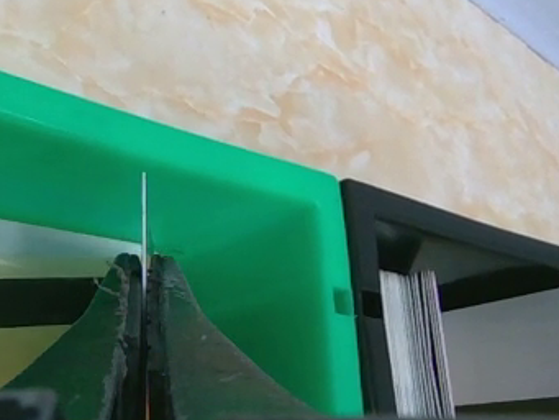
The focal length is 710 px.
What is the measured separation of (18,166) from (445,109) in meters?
0.30

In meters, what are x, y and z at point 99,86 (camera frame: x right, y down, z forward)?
(-0.065, -0.045, 0.249)

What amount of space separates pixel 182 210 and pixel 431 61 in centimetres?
27.0

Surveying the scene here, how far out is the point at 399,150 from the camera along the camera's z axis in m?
0.37

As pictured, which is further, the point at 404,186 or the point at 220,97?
the point at 404,186

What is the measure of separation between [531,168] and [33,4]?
0.32 m

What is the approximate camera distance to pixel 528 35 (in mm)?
537

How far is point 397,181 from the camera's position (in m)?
0.36

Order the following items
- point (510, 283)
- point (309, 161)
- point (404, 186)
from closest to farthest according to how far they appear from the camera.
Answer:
point (510, 283) < point (309, 161) < point (404, 186)

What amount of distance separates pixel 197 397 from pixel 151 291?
45mm

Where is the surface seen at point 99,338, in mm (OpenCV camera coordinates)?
(-25, 18, 96)

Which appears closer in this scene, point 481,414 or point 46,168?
point 46,168

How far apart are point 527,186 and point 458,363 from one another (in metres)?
0.19

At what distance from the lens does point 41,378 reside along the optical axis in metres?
0.08

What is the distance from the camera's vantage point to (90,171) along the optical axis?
157mm

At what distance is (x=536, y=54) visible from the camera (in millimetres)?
545

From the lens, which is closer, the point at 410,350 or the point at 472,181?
the point at 410,350

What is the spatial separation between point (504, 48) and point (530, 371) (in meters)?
0.27

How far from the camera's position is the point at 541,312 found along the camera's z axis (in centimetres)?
26.7

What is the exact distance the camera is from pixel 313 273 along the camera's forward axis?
18.3 cm

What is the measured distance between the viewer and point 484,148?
42.4cm

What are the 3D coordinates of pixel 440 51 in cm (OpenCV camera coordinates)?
(8.9, -9.1, 42.5)

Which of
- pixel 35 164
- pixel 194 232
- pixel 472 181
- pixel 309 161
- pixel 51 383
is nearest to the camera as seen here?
pixel 51 383
